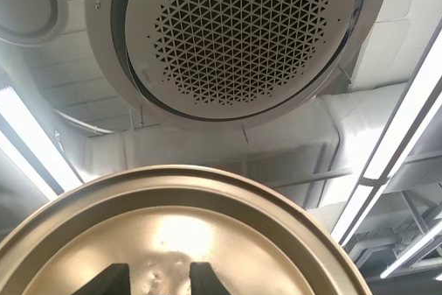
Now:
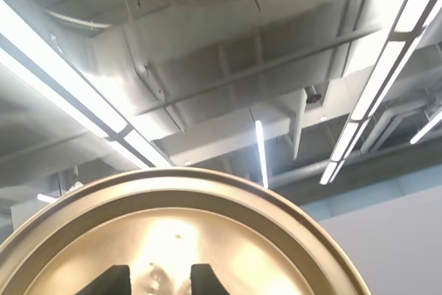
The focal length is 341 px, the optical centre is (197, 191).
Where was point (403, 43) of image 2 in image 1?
[371, 187]
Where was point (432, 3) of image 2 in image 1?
[394, 160]
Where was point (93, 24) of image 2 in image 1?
[97, 128]
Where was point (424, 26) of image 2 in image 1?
[389, 177]
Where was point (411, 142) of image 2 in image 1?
[381, 276]
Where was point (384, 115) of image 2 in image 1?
[356, 246]
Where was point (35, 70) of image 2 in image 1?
[32, 161]
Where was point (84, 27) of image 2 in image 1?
[87, 129]
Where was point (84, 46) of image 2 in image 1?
[83, 145]
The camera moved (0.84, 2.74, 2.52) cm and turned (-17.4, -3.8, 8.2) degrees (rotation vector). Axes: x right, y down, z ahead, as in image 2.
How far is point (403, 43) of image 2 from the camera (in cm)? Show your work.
Same point in image 1: (371, 187)
Lens distortion: small
Corrected for the turn = (371, 187) rotated by (17.4, 3.8, -8.2) degrees = (403, 48)
Shift in y = 48 − 43 = 5 px, too small to triangulate
Estimated depth ≈ 186.8 cm
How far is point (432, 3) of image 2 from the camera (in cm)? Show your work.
Same point in image 1: (394, 160)
Lens distortion: small
Corrected for the turn = (394, 160) rotated by (17.4, 3.8, -8.2) degrees = (431, 10)
Shift in y = 10 − 3 = 7 px, too small to triangulate
Estimated depth ≈ 159.5 cm
